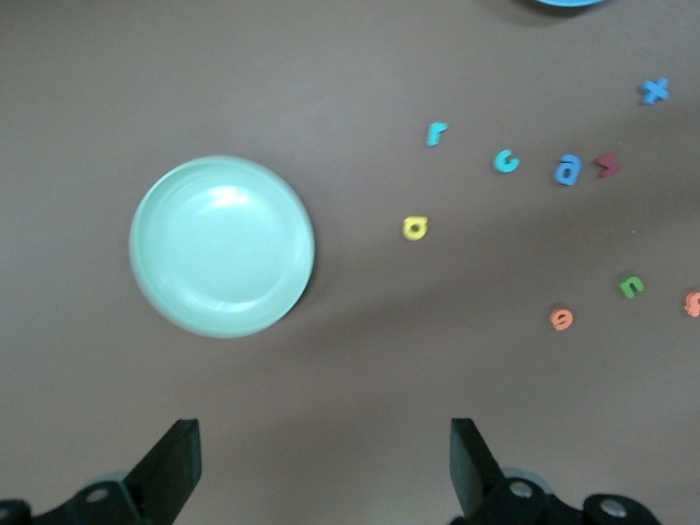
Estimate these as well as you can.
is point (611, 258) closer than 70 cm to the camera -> Yes
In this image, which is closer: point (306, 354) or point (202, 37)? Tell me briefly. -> It looks like point (202, 37) is nearer.
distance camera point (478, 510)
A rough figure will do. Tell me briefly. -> I'd say 10 cm.
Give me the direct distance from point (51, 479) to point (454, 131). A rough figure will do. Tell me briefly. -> Around 66 cm, point to point.
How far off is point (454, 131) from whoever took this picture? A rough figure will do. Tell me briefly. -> Close to 48 cm.
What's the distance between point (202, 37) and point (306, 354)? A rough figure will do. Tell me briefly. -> Roughly 37 cm in a straight line.
